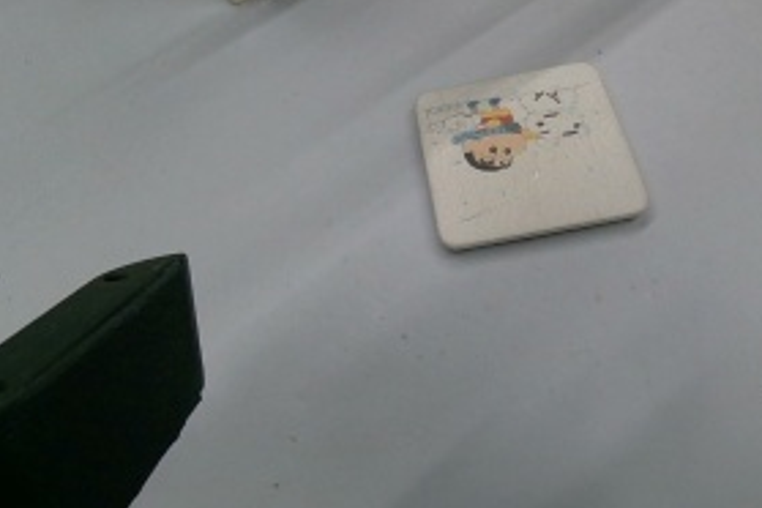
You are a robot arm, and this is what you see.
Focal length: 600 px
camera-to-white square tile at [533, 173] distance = 17.0 cm
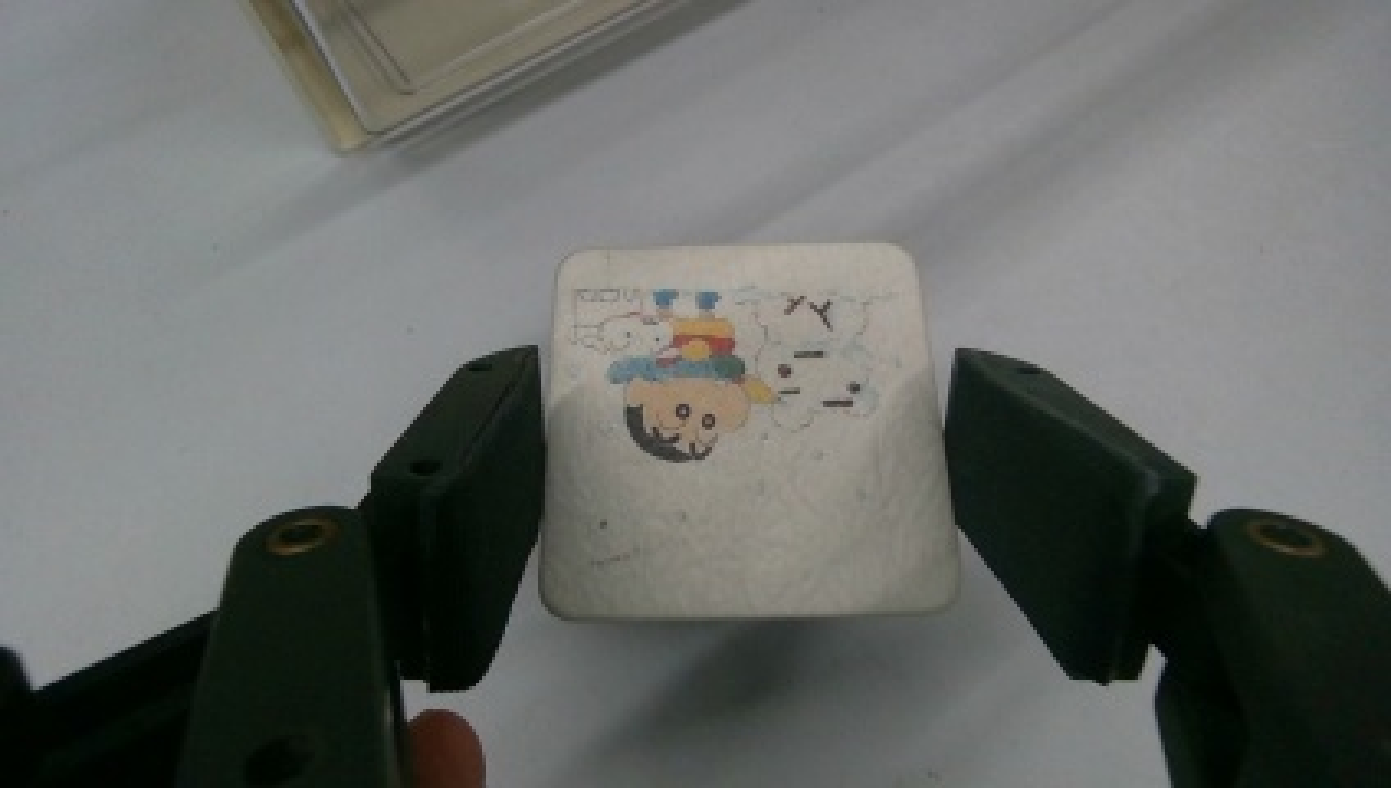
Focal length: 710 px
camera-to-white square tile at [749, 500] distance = 9.0 cm
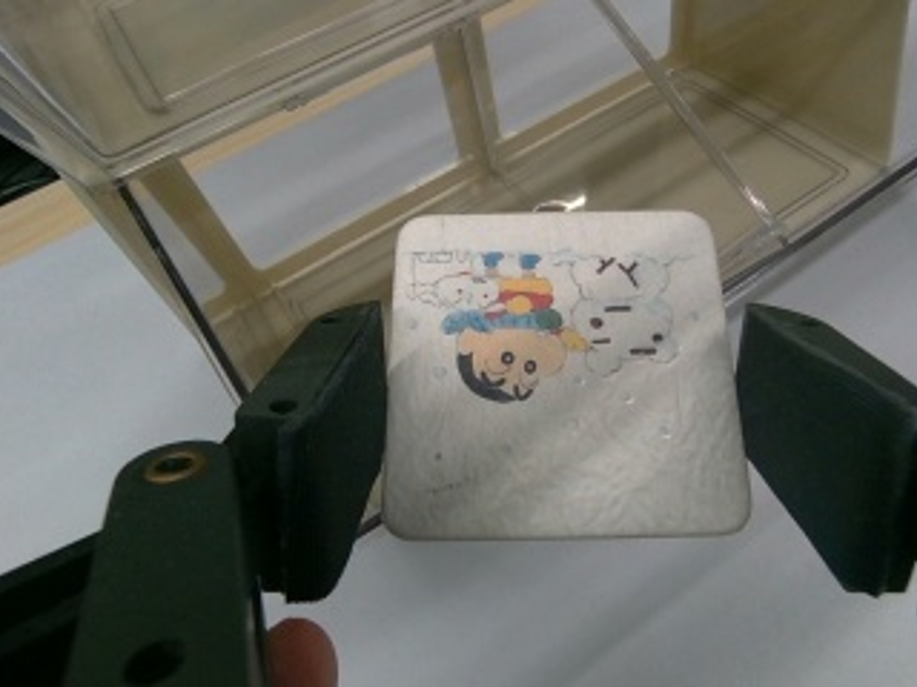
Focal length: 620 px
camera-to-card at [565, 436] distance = 9.0 cm
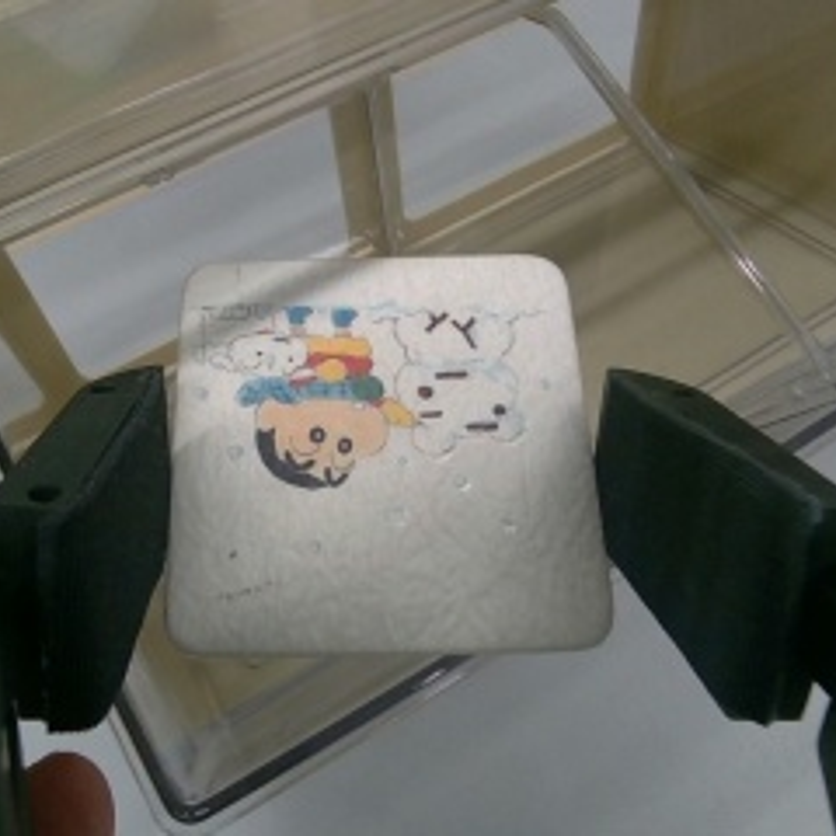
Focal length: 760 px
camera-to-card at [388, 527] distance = 9.0 cm
